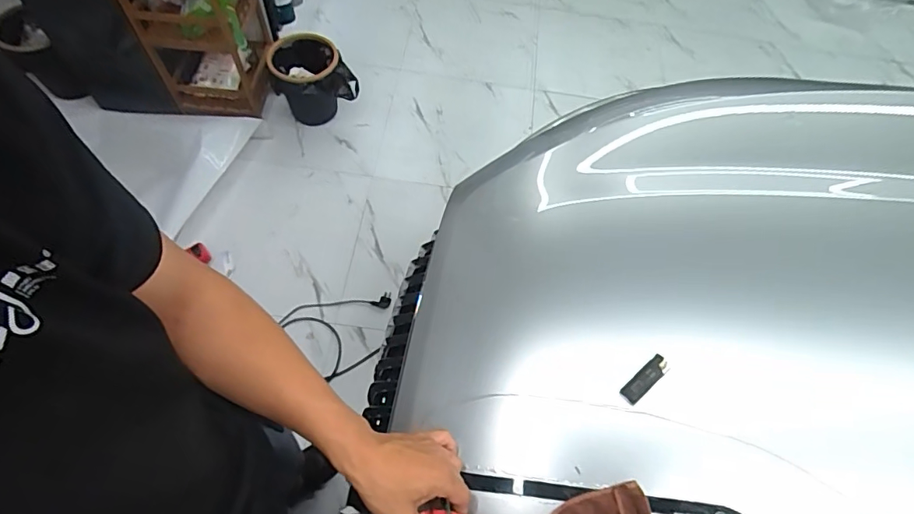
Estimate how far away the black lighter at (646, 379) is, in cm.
60.6
